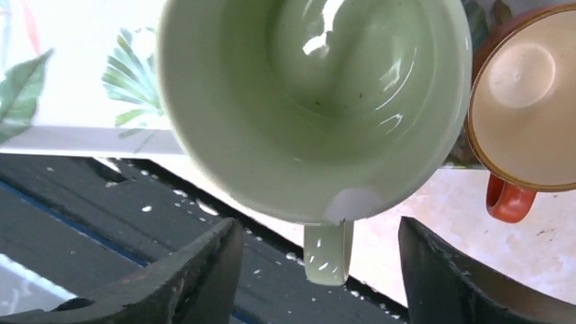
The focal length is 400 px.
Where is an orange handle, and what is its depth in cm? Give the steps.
Location: (510, 199)
Edges: (486, 193), (529, 210)
Span in the image = √((529 - 486)² + (210 - 193)²) = 46 px
Real span ≈ 1.9 cm
Depth = focal length · real span / span in the image = 400 · 1.9 / 46 = 16.5 cm
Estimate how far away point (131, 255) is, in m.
0.258
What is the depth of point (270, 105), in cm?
15.4
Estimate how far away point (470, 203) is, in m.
0.218
